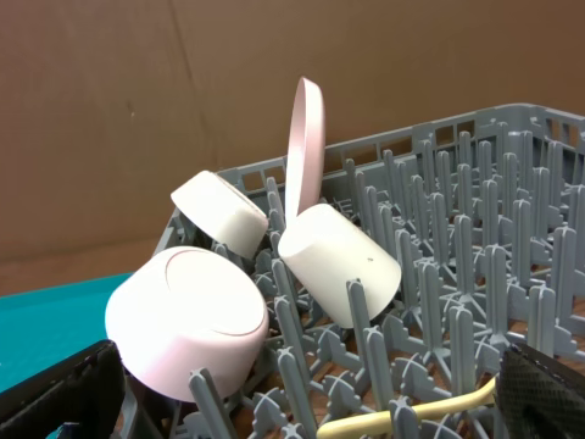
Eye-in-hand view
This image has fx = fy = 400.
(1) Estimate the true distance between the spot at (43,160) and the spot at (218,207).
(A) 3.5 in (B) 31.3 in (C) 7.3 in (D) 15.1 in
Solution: D
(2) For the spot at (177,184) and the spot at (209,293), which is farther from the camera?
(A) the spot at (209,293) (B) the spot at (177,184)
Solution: B
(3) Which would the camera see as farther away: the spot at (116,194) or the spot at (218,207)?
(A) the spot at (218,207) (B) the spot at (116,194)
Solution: B
